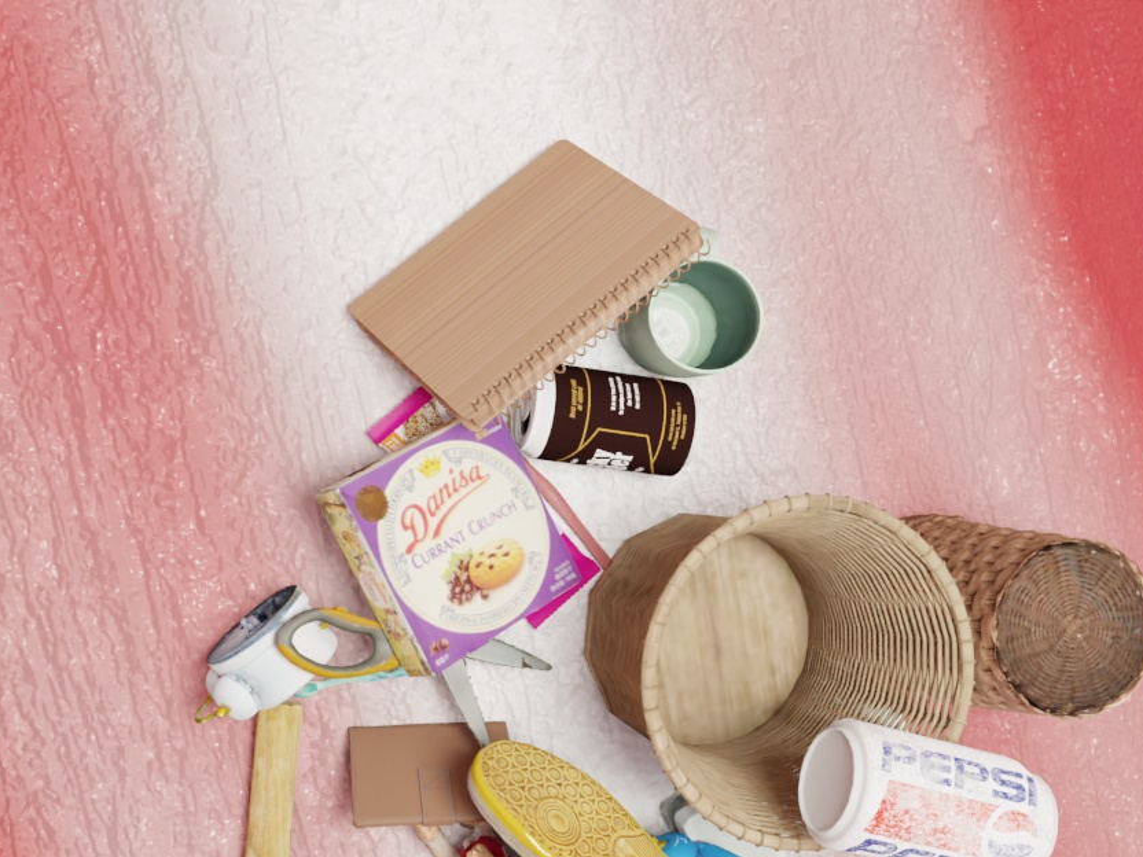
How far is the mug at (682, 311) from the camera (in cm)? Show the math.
Endpoints: (644, 369), (747, 279)
True span ≈ 10.0 cm
Apparent span = √((747 - 644)² + (369 - 279)²) = 137 px
Focal length ≈ 1260 px
Distance = focal length × true span / apparent span = 1260 × 10.0 / 137 = 92.0 cm
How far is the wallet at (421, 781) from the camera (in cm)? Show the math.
Endpoints: (348, 750), (479, 750)
True span ≈ 9.5 cm
Apparent span = 479 - 348 = 131 px
Distance = focal length × true span / apparent span = 1260 × 9.5 / 131 = 91.4 cm
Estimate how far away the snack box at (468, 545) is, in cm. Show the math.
Endpoints: (402, 448), (503, 631)
True span ≈ 14.7 cm
Apparent span = √((503 - 402)² + (631 - 448)²) = 209 px
Distance = focal length × true span / apparent span = 1260 × 14.7 / 209 = 88.6 cm
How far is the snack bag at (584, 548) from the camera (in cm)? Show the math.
Endpoints: (407, 394), (579, 592)
True span ≈ 19.6 cm
Apparent span = √((579 - 407)² + (592 - 394)²) = 262 px
Distance = focal length × true span / apparent span = 1260 × 19.6 / 262 = 94.3 cm
